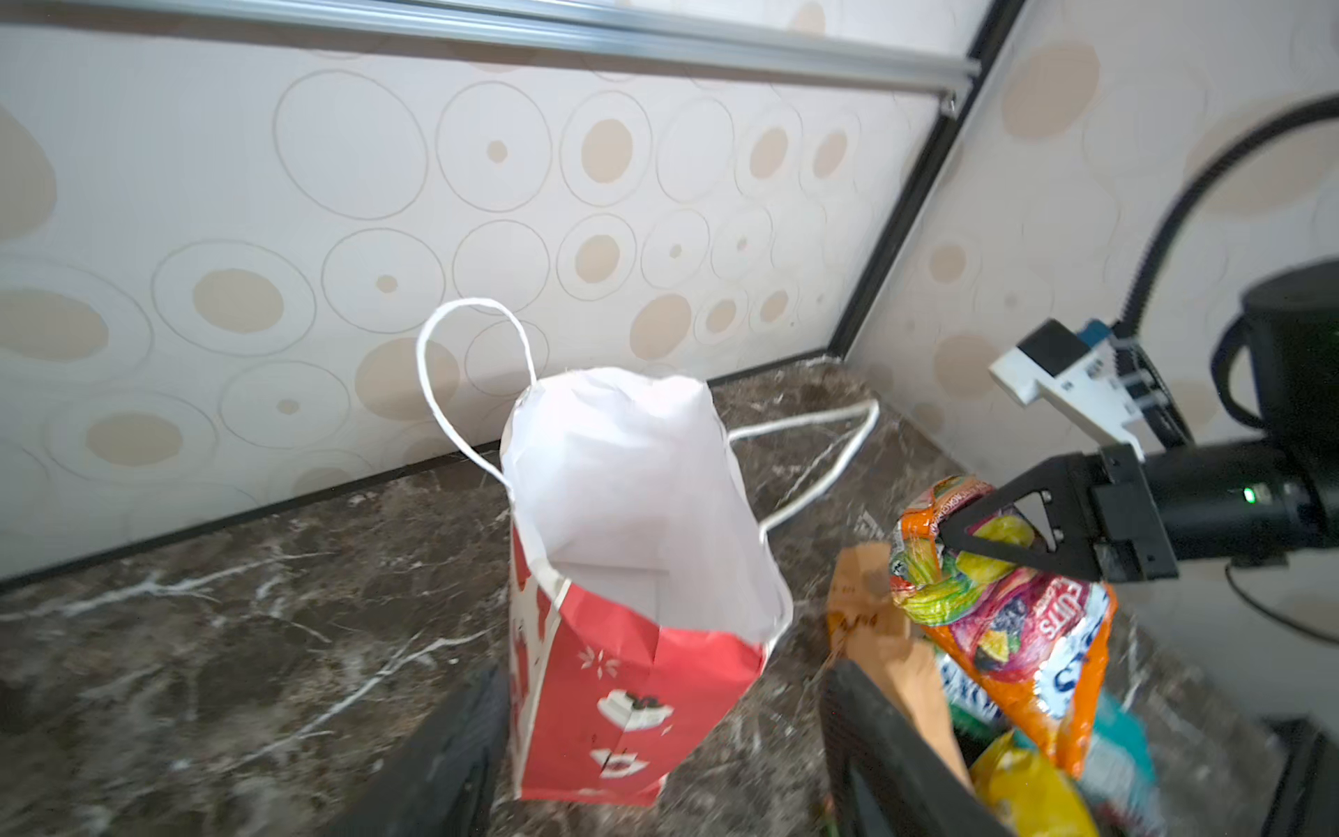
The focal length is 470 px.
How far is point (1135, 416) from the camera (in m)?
0.275
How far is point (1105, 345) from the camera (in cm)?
28.9
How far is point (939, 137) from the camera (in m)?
0.708
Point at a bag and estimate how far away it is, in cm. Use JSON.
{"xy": [1020, 623], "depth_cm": 27.7}
